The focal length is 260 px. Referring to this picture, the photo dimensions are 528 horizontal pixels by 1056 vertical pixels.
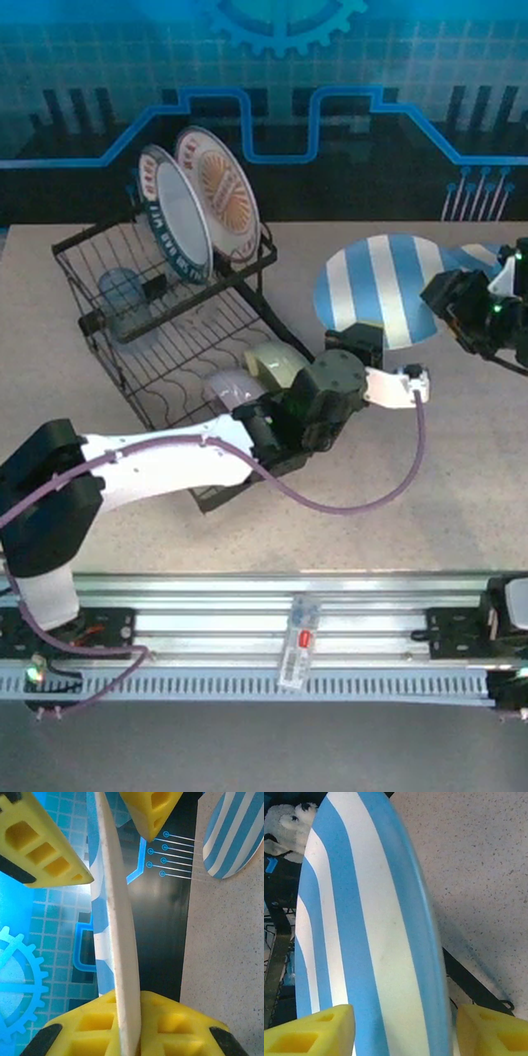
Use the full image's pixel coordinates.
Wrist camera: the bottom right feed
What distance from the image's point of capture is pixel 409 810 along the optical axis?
0.489 metres

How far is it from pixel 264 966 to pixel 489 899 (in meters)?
0.316

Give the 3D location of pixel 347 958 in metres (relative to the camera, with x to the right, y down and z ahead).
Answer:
(-0.023, 0.016, 0.120)

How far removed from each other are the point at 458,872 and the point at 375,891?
1.083ft

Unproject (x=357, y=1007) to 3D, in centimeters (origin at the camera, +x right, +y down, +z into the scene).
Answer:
(-1.7, 3.6, 11.1)

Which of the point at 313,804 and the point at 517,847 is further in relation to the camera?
the point at 313,804

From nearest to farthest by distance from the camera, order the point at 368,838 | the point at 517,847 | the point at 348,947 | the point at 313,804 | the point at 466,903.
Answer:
the point at 368,838 < the point at 348,947 < the point at 517,847 < the point at 466,903 < the point at 313,804

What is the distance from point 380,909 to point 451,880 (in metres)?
0.337

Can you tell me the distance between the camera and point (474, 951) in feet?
1.221

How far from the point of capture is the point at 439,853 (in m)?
0.428

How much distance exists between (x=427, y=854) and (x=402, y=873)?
1.286 ft

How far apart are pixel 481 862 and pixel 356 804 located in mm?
303

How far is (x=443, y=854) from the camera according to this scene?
1.379 ft

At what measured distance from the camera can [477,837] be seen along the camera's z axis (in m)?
0.372

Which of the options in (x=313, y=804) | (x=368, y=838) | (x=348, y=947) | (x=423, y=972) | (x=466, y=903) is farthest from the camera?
(x=313, y=804)

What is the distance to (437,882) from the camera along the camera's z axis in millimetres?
431

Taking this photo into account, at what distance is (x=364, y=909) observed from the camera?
0.101 m

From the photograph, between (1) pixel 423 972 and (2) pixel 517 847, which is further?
(2) pixel 517 847

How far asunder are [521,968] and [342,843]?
11.32 inches

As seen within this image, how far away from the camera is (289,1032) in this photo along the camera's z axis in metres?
0.071

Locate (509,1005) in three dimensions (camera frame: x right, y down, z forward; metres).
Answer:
(0.147, 0.105, 0.326)

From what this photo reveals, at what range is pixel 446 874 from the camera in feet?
1.363

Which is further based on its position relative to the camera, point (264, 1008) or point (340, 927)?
point (264, 1008)
